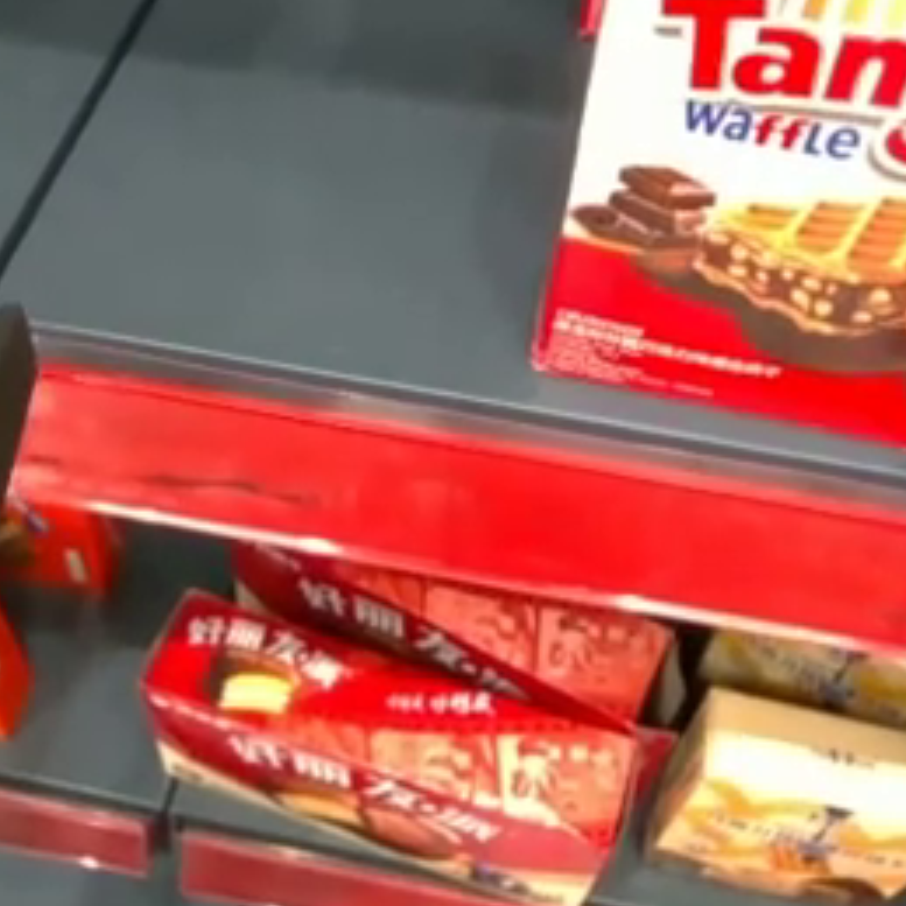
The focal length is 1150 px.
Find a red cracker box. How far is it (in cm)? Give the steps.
Location: (480, 785)
Opposite edges: (150, 676), (617, 832)
Span in the image = sqrt((617 - 150)^2 + (832 - 676)^2) = 492 px
Real span: about 24.5 cm
Depth = focal length * real span / span in the image = 1150 * 24.5 / 492 = 57.3 cm
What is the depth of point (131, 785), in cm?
66.7
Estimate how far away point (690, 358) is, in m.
0.286
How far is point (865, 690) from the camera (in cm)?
60.6
